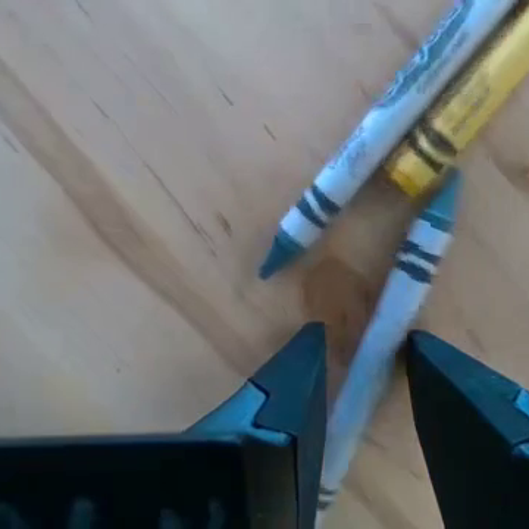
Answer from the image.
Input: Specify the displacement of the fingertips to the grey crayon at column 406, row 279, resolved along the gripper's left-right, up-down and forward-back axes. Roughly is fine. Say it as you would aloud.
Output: right: five millimetres, up: eighteen millimetres and back: three millimetres
